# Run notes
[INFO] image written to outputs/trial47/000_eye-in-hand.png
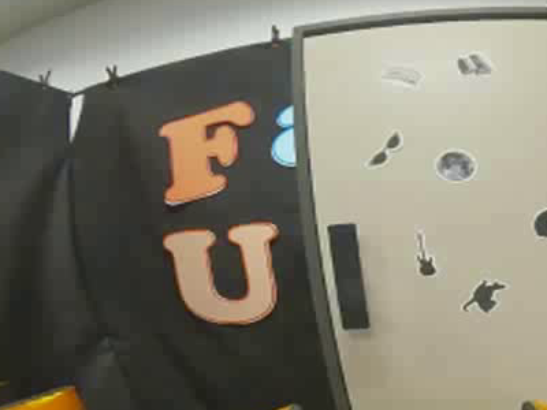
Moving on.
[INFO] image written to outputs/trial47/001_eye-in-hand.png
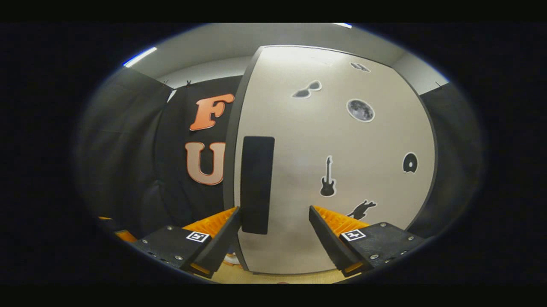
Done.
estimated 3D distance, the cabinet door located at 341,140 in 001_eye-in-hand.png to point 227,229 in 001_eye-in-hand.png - 17cm
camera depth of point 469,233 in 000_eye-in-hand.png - 45cm
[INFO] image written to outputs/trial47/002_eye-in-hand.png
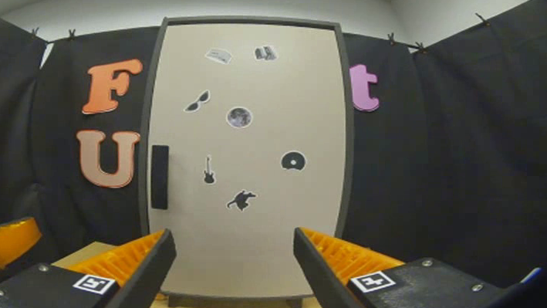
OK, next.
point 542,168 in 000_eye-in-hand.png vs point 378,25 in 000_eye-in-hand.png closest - point 542,168 in 000_eye-in-hand.png
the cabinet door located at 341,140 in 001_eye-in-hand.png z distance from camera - 16cm
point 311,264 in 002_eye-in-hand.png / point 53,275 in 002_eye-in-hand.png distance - 12cm
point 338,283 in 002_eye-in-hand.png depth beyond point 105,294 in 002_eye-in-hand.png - 3cm
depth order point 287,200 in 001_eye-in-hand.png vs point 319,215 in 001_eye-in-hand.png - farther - point 287,200 in 001_eye-in-hand.png
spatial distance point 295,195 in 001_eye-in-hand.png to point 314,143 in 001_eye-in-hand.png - 7cm
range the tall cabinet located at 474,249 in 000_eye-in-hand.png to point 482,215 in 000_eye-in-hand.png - 5cm
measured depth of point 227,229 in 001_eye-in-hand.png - 9cm
